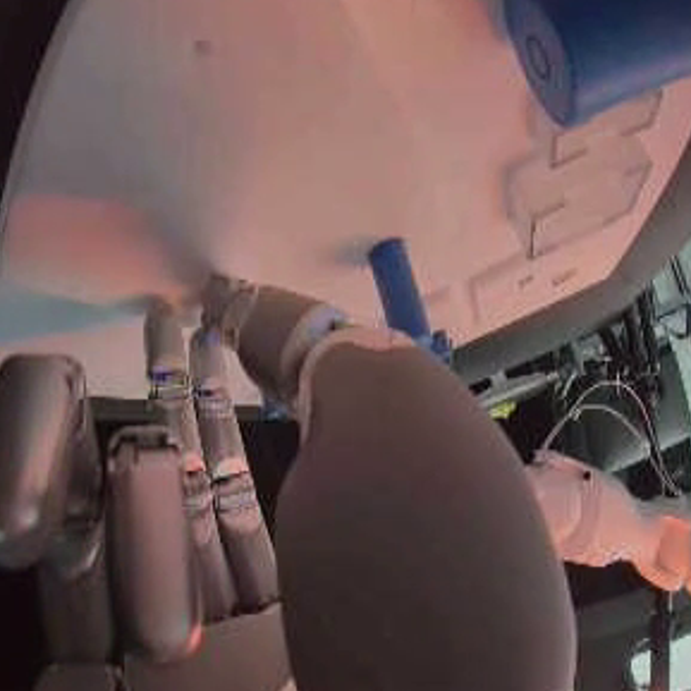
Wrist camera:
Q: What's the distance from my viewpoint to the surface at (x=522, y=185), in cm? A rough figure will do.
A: about 13 centimetres
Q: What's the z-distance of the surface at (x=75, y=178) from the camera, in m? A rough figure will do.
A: about 0.06 metres
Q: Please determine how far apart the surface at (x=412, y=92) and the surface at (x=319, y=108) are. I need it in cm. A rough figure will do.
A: about 3 centimetres
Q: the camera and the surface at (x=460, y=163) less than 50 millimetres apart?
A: no
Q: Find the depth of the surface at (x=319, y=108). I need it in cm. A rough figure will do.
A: about 8 centimetres
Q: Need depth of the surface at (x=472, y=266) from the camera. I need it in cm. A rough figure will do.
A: about 20 centimetres
